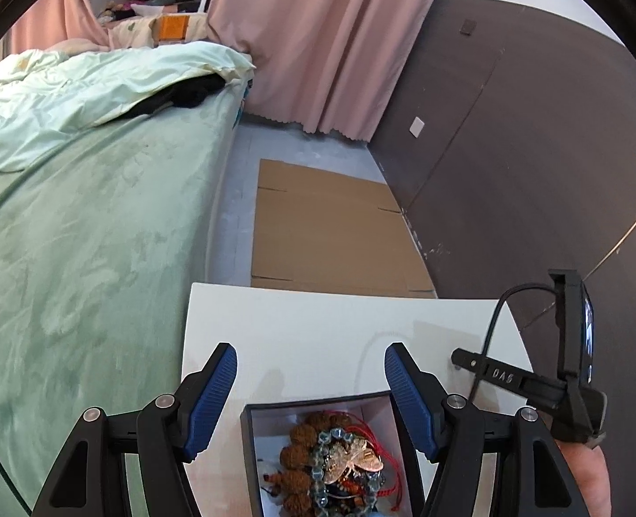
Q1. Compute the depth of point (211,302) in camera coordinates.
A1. 22.6 cm

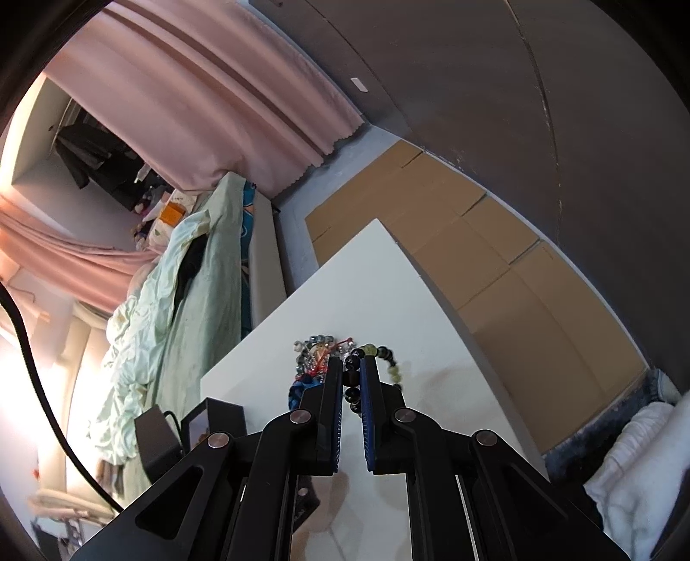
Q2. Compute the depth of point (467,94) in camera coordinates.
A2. 43.1 cm

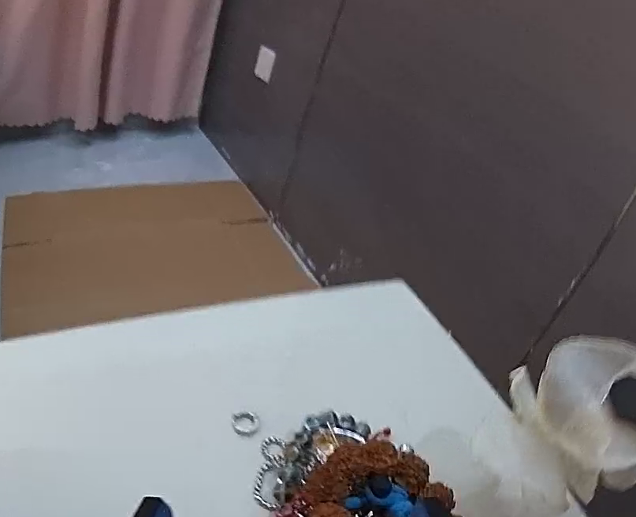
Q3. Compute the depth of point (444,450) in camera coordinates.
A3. 24.7 cm

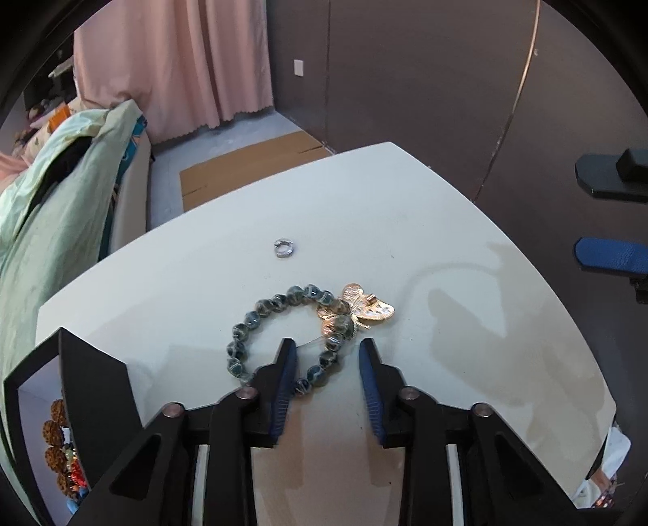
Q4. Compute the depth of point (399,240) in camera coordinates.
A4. 16.7 cm

